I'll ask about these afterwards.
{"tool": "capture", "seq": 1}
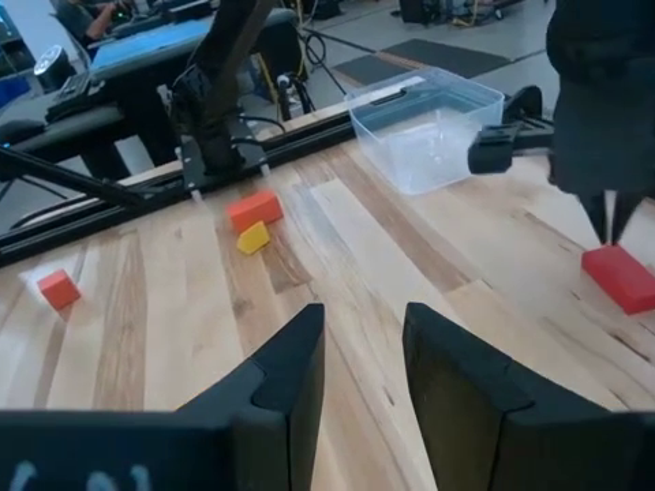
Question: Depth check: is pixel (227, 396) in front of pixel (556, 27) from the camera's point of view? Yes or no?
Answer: yes

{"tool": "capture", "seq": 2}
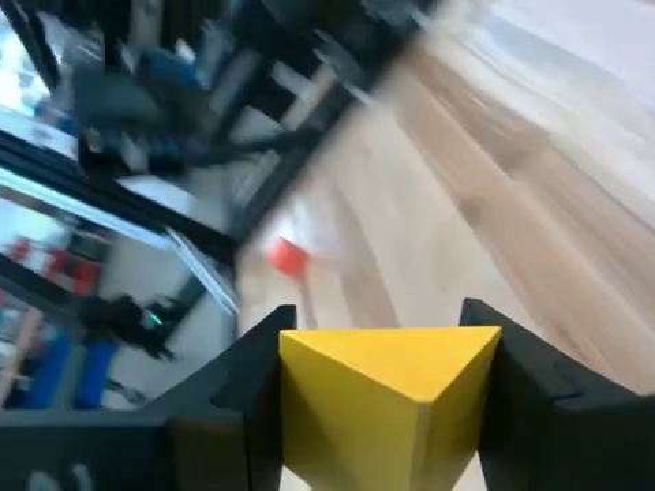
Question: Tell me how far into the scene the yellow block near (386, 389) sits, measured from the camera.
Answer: Close to 2.7 inches.

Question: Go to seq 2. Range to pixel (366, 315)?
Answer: 14.9 inches, roughly.

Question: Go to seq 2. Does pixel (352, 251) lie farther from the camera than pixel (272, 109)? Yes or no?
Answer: no

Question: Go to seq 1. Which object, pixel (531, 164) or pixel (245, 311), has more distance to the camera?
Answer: Pixel (531, 164) lies farther out.

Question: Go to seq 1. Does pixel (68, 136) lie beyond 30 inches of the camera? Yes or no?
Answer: yes

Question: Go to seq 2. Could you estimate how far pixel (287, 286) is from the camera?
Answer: It's 20.2 inches away.

